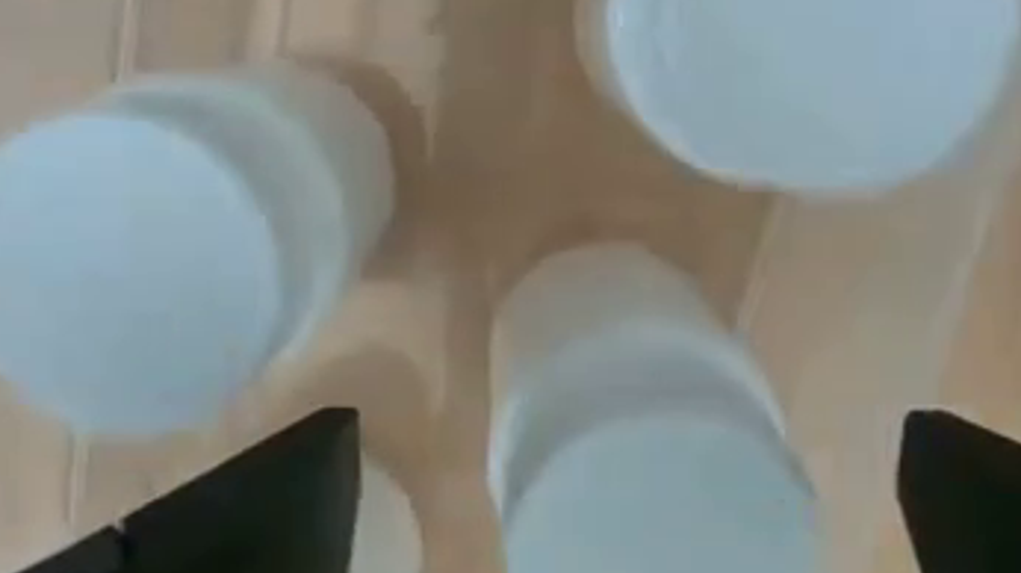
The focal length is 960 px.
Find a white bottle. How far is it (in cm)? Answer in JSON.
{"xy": [169, 220], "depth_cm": 10.7}
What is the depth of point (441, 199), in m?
0.17
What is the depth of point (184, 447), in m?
0.18
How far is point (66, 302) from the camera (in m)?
0.11
